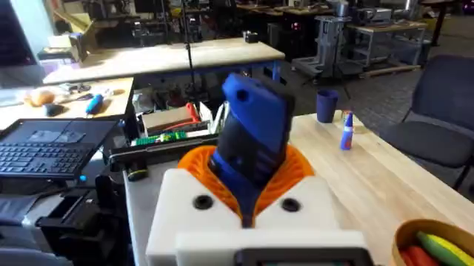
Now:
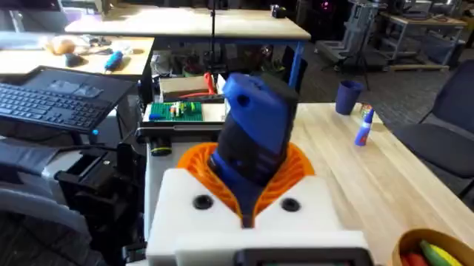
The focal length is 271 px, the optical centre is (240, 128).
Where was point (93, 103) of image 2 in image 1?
[76, 147]
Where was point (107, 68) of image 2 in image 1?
[88, 112]
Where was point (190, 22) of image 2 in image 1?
[167, 58]
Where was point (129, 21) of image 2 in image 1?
[107, 65]
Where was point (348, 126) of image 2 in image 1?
[331, 133]
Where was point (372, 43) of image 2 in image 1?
[344, 54]
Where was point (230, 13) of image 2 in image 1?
[205, 44]
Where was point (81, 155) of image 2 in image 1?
[62, 198]
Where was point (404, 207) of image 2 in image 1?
[397, 202]
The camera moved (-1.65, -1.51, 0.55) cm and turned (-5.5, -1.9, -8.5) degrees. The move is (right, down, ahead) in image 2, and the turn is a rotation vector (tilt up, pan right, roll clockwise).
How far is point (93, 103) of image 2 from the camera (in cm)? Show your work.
Match in image 1: (76, 147)
Lens distortion: small
With the camera's turn undone = (76, 147) rotated by (5.5, 1.9, 8.5) degrees = (89, 98)
Disparity in y = 98 − 103 = -5 px, too small to triangulate
Estimated depth ≈ 84.1 cm
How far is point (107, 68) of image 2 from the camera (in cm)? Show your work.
Match in image 1: (88, 112)
Lens distortion: small
With the camera's turn undone = (88, 112) rotated by (5.5, 1.9, 8.5) degrees = (103, 65)
Disparity in x = 103 − 107 = -4 px, too small to triangulate
Estimated depth ≈ 132.2 cm
